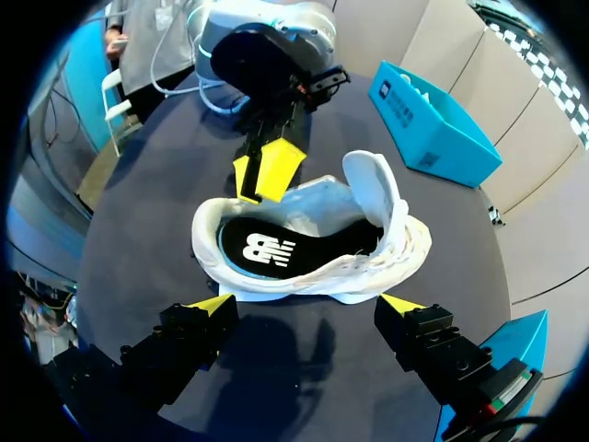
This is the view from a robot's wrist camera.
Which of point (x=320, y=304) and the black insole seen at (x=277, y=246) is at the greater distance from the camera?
Point (x=320, y=304)
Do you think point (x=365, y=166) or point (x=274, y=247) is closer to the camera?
Point (x=365, y=166)
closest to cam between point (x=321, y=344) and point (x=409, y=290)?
Point (x=321, y=344)
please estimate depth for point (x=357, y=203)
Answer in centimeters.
Approximately 16.6 centimetres
